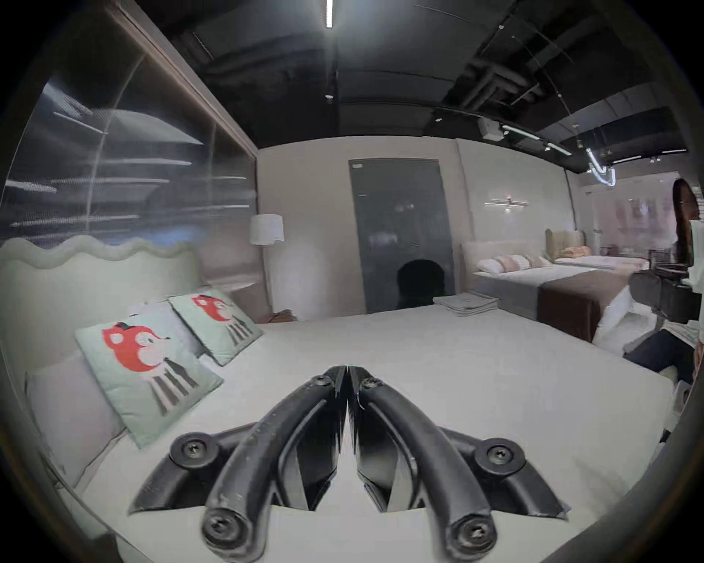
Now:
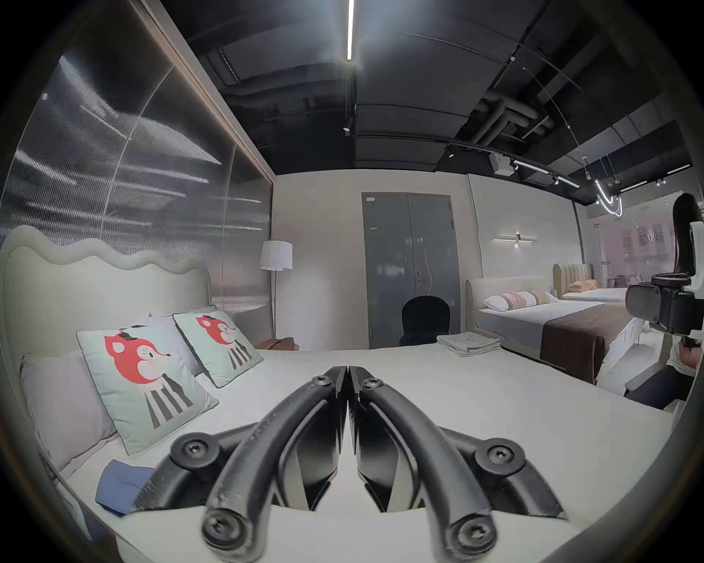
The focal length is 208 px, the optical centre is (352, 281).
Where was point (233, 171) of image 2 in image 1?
[215, 150]
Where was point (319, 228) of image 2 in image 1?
[307, 198]
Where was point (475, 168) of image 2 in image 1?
[464, 133]
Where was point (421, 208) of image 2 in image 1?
[410, 173]
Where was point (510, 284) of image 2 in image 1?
[503, 248]
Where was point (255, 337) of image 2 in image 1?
[253, 311]
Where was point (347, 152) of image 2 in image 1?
[331, 120]
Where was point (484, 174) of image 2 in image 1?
[473, 139]
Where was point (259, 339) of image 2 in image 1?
[257, 314]
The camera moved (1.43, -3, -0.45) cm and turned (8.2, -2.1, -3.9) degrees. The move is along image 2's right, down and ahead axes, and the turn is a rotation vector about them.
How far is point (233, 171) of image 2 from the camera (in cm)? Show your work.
Match in image 1: (215, 150)
Lens distortion: too large to triangulate
Depth: about 178.0 cm
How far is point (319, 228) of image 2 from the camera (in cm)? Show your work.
Match in image 1: (307, 198)
Lens distortion: small
Corrected for the turn = (307, 198) rotated by (-8.2, 2.1, 3.9) degrees = (321, 229)
Parallax in x = 321 - 319 = 2 px, too small to triangulate
Depth: about 292.7 cm
